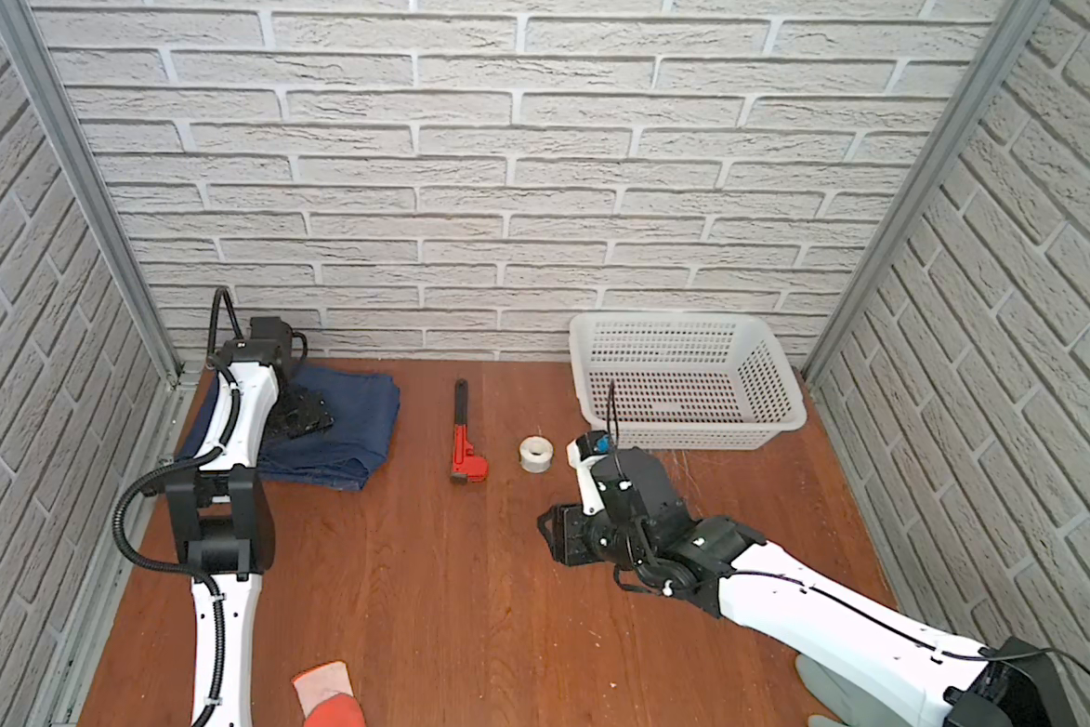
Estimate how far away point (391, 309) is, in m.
1.19
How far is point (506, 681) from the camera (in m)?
0.88
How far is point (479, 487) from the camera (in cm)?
108.4
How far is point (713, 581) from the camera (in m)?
0.58
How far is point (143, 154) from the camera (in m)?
0.97
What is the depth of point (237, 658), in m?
0.70
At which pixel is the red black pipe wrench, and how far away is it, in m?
(467, 466), 1.089 m
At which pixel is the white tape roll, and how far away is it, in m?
(537, 455), 1.099 m
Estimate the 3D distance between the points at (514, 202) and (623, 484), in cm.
57.6
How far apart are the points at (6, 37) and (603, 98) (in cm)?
74.8
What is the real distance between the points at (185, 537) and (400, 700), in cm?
35.2
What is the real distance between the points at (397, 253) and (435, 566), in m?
0.51
